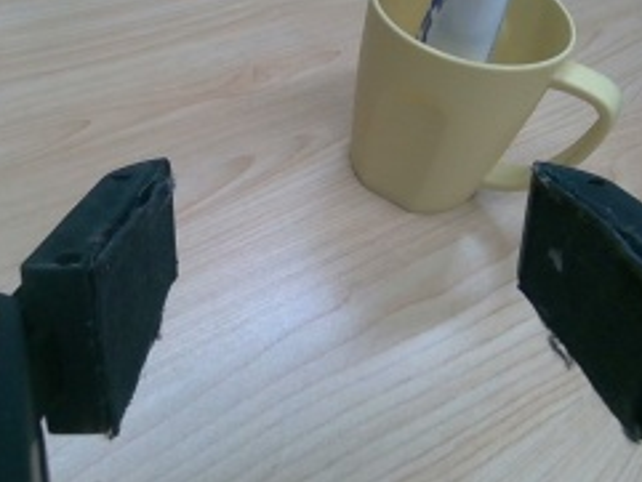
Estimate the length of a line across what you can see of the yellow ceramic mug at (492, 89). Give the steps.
Real size ≈ 10.8 cm
Edges: (357, 76), (620, 102)
Size in pixels = √((620 - 357)² + (102 - 76)²) = 264 px
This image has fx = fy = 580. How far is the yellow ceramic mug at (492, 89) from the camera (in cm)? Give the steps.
Depth = focal length × real size / size in pixels = 580 × 10.8 / 264 = 23.7 cm
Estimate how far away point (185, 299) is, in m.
0.25
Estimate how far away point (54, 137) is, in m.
0.31
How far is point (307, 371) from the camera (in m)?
0.24
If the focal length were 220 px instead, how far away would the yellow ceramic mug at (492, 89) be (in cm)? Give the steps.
Depth = focal length × real size / size in pixels = 220 × 10.8 / 264 = 9.0 cm
